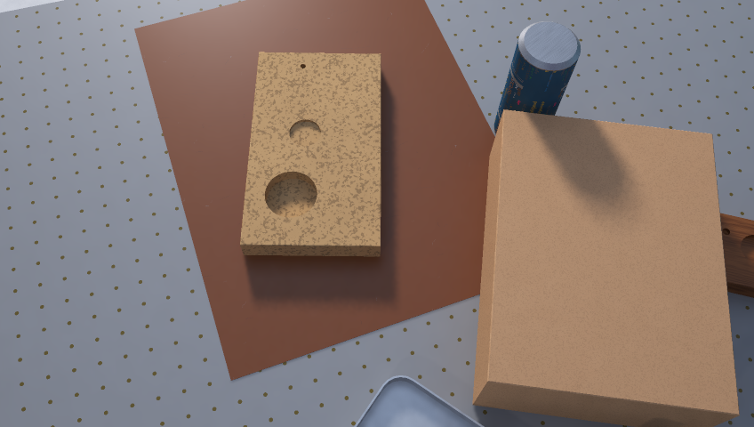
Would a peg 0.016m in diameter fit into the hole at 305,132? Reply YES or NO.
YES
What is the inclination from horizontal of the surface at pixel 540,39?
0 degrees
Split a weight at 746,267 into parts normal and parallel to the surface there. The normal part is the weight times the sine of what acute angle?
90 degrees
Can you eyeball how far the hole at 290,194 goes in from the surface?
0.014m
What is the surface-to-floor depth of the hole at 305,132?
0.003m
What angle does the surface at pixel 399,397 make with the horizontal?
0 degrees
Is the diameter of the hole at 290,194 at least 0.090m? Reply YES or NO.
NO
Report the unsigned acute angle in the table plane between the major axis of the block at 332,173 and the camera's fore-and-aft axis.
2 degrees
